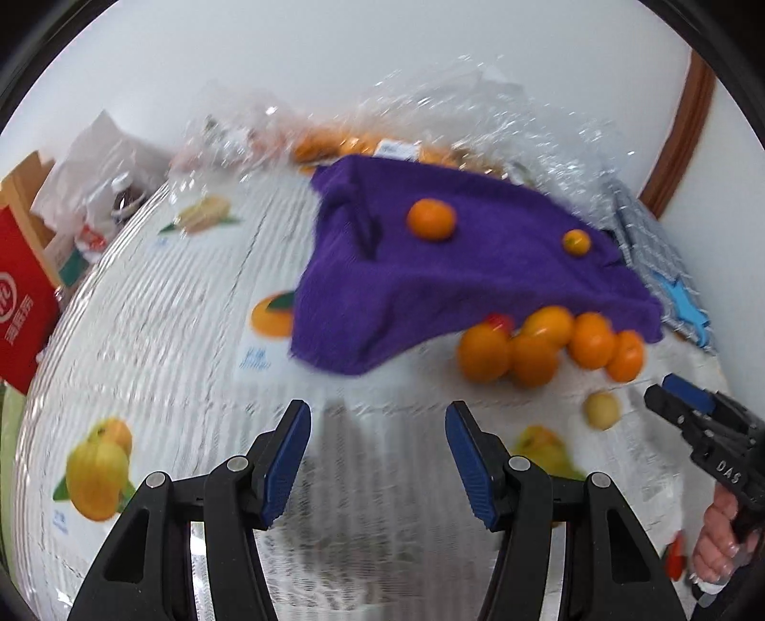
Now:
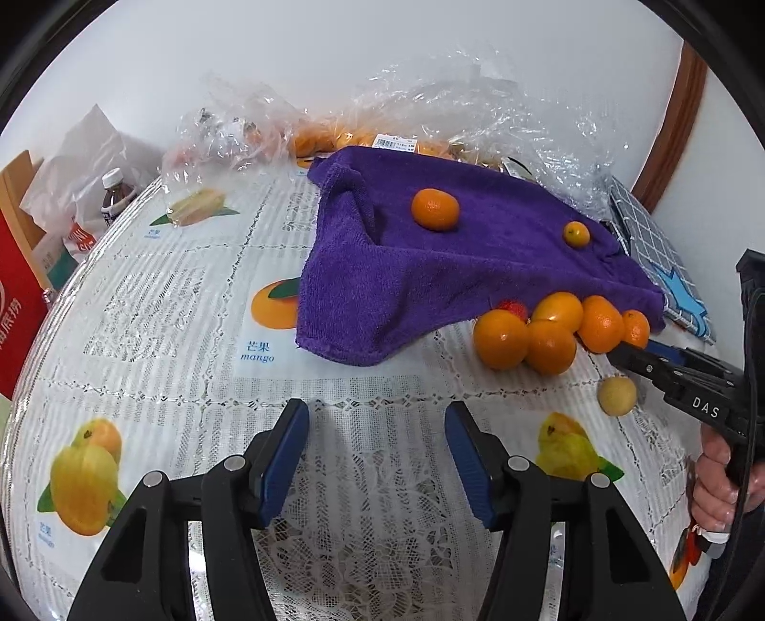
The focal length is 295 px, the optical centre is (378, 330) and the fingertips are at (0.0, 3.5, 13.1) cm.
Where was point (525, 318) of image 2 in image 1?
[511, 332]
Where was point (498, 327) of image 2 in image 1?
[482, 341]
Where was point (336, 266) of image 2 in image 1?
[329, 281]
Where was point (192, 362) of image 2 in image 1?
[197, 367]
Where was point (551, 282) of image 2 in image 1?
[540, 296]
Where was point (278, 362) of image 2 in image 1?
[273, 369]
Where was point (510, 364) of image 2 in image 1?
[493, 377]
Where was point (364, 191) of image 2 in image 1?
[360, 204]
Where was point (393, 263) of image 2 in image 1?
[380, 281]
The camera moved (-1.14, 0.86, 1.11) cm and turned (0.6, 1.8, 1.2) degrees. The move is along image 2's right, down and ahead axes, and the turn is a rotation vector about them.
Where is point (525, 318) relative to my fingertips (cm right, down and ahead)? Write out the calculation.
Same point in image 1: (511, 332)
Lens distortion: too large to triangulate
Estimated depth ~ 16.4 cm
Right of the camera ~ 9.0 cm
Down from the camera ~ -0.8 cm
From the fingertips = (right, down, depth) - fingertips = (9.0, -0.8, 16.4) - (0.0, 3.5, 13.1) = (9.0, -4.3, 3.3) cm
If I closed now, would that point be between the fingertips? no
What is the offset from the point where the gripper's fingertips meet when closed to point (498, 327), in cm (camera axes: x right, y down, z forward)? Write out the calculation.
Same point in image 1: (482, 341)
Lens distortion: too large to triangulate
Estimated depth ~ 14.2 cm
Right of the camera ~ 6.2 cm
Down from the camera ~ -0.2 cm
From the fingertips = (right, down, depth) - fingertips = (6.2, -0.2, 14.2) - (0.0, 3.5, 13.1) = (6.2, -3.7, 1.1) cm
If I closed now, would that point be between the fingertips? no
